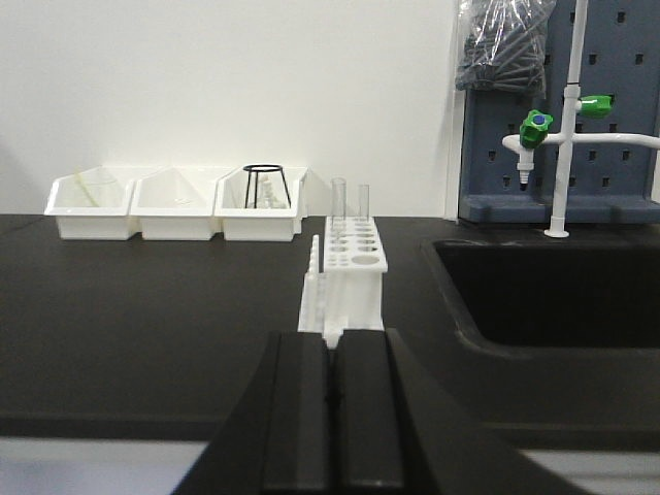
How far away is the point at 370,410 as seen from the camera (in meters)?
0.09

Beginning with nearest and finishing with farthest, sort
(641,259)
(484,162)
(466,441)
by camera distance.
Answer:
(466,441), (641,259), (484,162)

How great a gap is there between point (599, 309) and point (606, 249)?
115mm

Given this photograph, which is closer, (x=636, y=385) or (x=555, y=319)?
(x=636, y=385)

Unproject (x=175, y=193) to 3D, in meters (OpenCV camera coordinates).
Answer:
(-0.340, -0.084, 1.142)

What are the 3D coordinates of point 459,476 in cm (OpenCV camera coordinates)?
(1.7, 3.2, 6.8)

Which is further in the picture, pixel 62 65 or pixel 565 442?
pixel 62 65

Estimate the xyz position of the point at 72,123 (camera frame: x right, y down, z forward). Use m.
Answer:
(-0.567, -0.239, 1.146)

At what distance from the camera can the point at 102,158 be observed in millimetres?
1163

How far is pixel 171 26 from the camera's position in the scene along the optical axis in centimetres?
108.5

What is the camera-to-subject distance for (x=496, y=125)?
1075 millimetres

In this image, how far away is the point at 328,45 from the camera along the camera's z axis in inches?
42.54

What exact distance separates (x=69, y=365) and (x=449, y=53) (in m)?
0.91

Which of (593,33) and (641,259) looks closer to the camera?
(641,259)

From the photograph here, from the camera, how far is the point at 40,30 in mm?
1100

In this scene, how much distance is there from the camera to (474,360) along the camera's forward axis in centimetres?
53.9

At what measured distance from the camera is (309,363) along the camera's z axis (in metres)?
0.10

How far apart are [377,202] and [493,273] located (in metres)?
0.32

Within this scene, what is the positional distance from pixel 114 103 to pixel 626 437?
43.31 inches

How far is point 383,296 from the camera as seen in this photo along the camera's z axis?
2.317 ft

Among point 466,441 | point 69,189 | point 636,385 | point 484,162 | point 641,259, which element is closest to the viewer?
point 466,441

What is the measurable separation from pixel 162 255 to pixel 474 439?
2.837 ft

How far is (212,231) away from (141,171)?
291 millimetres
